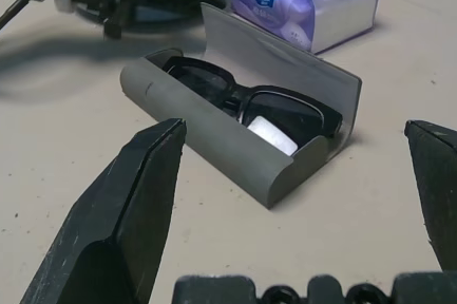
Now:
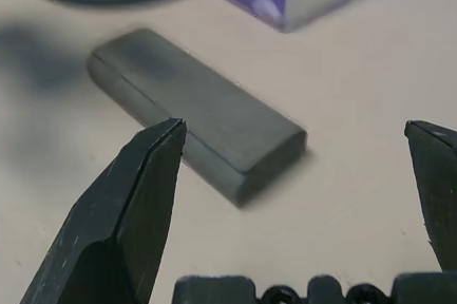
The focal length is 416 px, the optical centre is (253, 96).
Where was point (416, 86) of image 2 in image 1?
[440, 110]
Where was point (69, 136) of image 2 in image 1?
[104, 143]
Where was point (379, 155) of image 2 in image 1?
[404, 174]
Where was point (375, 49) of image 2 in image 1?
[399, 75]
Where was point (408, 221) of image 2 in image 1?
hidden
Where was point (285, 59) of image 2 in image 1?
hidden
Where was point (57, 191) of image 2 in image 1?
hidden
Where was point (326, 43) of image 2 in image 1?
[351, 68]
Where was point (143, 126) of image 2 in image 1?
hidden
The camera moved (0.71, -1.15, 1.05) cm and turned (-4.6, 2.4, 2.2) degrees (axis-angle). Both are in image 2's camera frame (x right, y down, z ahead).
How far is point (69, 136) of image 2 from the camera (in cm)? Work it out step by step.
Same point in image 1: (104, 143)
Lens distortion: small
Without the rotation = (104, 143) rotated by (4.6, -2.4, -2.2) degrees = (86, 116)
Parallax in y = 116 - 136 = -20 px
Pixels from centre = 116 - 96 = 20 px
Depth = (focal length * move down - pixels from centre * move ahead) / parallax = (416 * (-1.15) - 20 * 1.05) / (-20) = (-478.4 - 21) / (-20) = -499.4 / (-20) = 25.0 cm
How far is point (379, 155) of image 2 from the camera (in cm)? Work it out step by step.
Same point in image 1: (404, 174)
Lens distortion: small
Without the rotation = (404, 174) rotated by (4.6, -2.4, -2.2) degrees = (385, 134)
Parallax in y = 134 - 155 = -21 px
Pixels from centre = 134 - 96 = 38 px
Depth = (focal length * move down - pixels from centre * move ahead) / parallax = (416 * (-1.15) - 38 * 1.05) / (-21) = (-478.4 - 39.9) / (-21) = -518.3 / (-21) = 24.7 cm
